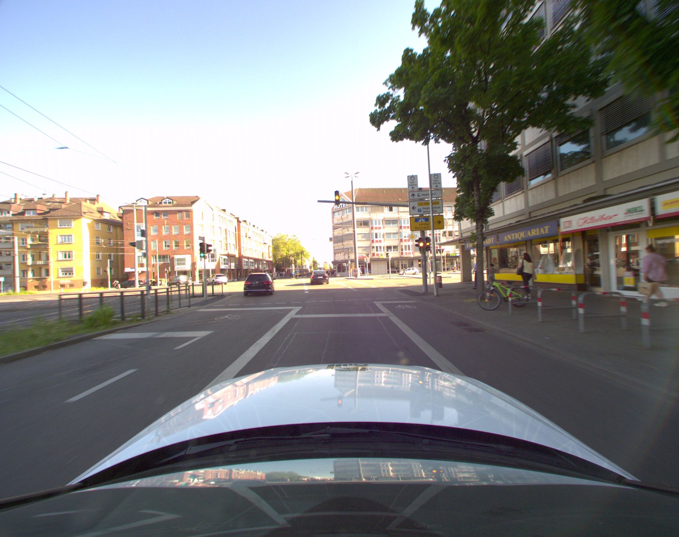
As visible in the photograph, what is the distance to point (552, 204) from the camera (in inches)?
452

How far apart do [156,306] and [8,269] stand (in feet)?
259

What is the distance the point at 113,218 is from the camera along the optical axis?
202 feet

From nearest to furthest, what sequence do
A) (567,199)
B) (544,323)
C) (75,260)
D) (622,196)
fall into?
(544,323) → (622,196) → (567,199) → (75,260)

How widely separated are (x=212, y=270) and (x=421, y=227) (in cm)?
6232

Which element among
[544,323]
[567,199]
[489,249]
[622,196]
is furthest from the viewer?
[489,249]

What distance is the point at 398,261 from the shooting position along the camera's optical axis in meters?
64.4

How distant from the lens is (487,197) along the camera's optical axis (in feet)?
32.9

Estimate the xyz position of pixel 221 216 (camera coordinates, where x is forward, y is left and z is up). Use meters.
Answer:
(62.34, 30.04, 12.07)

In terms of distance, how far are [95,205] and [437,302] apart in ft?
262

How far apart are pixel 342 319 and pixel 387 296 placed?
21.0 ft

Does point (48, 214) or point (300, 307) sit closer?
point (300, 307)

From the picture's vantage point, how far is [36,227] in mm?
53543

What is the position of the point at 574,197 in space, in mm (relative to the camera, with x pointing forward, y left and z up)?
(10380, -9394, 2817)

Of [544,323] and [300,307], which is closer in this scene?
[544,323]

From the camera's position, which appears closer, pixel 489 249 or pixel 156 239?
pixel 489 249

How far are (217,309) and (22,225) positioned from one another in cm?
7703

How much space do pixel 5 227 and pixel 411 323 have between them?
8821cm

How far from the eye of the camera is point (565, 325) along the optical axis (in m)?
5.50

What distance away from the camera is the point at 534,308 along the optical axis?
7502 millimetres

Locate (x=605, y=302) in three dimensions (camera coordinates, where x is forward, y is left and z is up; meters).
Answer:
(7.54, -7.75, -1.05)

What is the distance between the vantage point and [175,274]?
55231 mm

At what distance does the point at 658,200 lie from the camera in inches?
252
